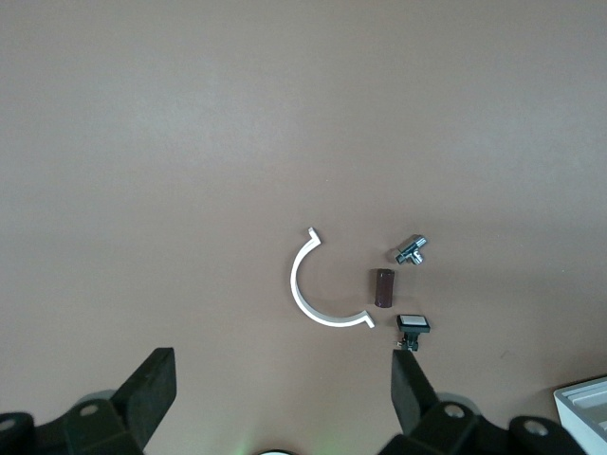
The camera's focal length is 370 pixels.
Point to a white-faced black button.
x=413, y=327
